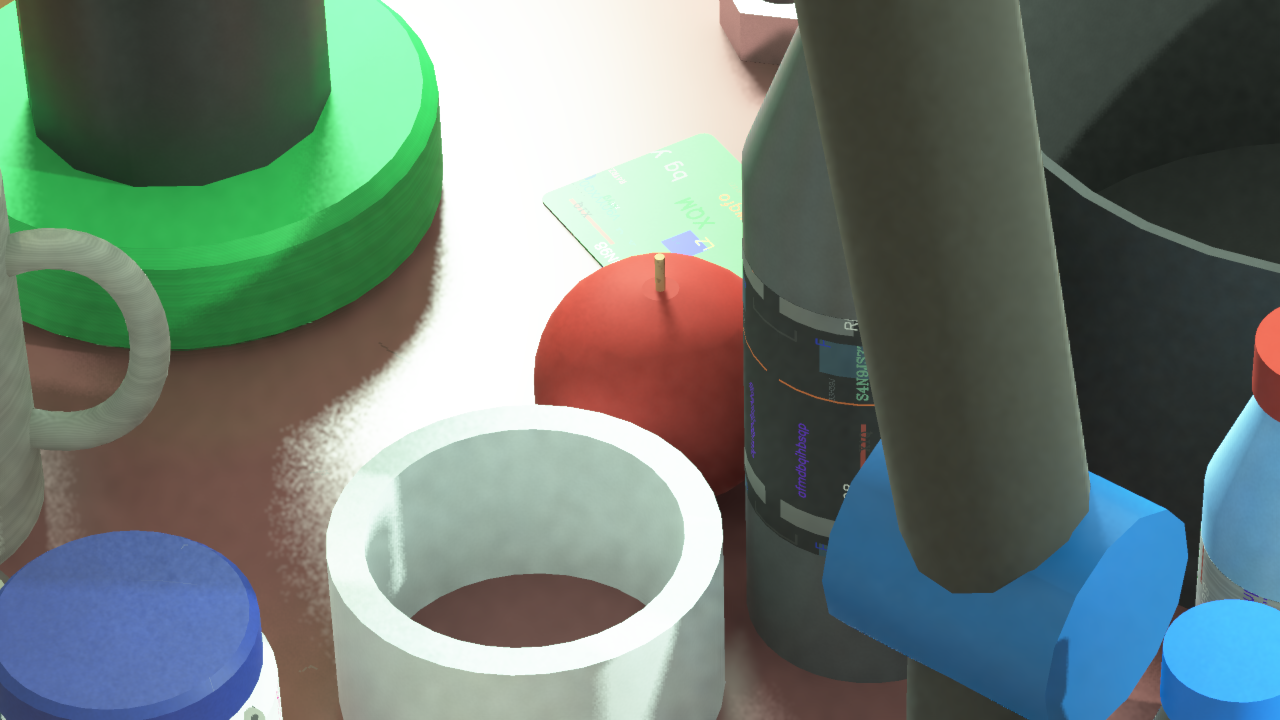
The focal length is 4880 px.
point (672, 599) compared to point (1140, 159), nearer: Point (672, 599).
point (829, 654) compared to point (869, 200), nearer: Point (869, 200).
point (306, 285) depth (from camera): 1275mm.
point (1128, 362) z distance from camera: 1159mm.
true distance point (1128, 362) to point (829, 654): 101mm.
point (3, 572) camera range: 1219mm.
